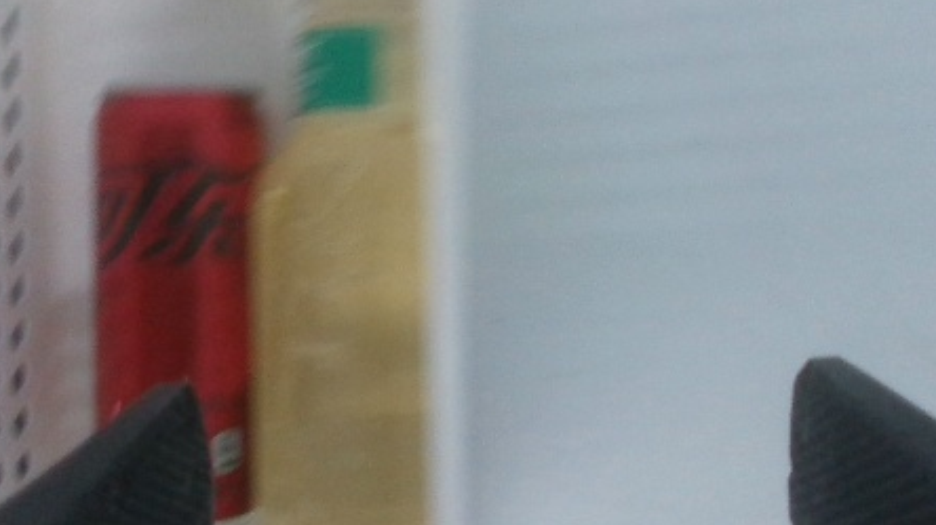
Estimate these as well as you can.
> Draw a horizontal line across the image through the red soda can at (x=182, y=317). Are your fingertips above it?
no
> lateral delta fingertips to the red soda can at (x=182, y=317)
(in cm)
9.7 left
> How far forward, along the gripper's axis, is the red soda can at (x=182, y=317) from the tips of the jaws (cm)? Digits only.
16.9
